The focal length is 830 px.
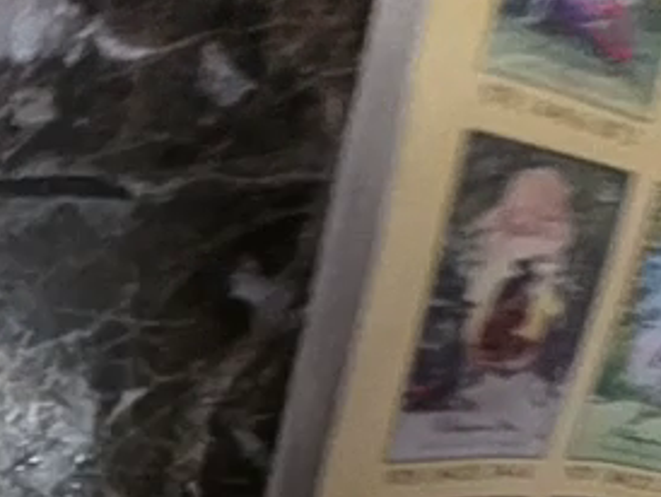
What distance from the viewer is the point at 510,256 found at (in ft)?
0.26

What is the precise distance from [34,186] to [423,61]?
44mm

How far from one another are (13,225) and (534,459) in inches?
2.46

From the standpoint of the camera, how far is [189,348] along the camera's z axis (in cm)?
9.1

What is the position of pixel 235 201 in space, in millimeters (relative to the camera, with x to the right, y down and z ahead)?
(-10, -5, 87)

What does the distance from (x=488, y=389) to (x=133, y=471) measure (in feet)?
0.14

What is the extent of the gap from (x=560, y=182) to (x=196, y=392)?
46mm

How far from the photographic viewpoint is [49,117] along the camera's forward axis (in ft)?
0.28

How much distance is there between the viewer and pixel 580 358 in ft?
0.27

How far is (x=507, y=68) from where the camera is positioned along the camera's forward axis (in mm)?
73

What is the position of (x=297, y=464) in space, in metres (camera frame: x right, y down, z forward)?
(-0.004, 0.024, 0.089)

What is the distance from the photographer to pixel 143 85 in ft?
0.28

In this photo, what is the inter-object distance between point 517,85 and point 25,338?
60 millimetres

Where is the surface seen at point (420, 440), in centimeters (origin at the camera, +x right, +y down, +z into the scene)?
(0.9, 1.9, 8.0)

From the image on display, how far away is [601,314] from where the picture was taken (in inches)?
3.25

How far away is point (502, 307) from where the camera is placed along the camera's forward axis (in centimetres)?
7.9

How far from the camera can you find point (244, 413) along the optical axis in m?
0.09
